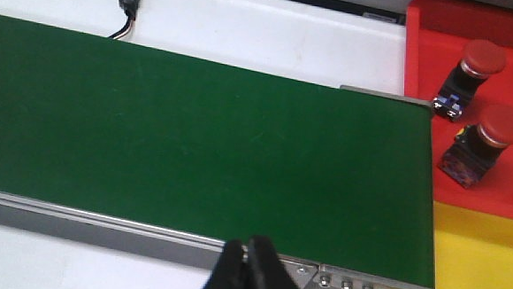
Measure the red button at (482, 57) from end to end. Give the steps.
Physical size: about 3.5 cm
Edges: (463, 57), (505, 57)
Size in the image = 505 - 463 = 42 px
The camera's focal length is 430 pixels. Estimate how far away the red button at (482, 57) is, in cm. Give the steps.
Distance from the camera = focal length * physical size / size in the image = 430 * 3.5 / 42 = 35.8 cm
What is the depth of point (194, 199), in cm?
29.8
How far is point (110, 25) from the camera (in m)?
0.465
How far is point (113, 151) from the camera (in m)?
0.311
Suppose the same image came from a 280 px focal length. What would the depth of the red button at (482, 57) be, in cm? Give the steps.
Distance from the camera = focal length * physical size / size in the image = 280 * 3.5 / 42 = 23.3 cm
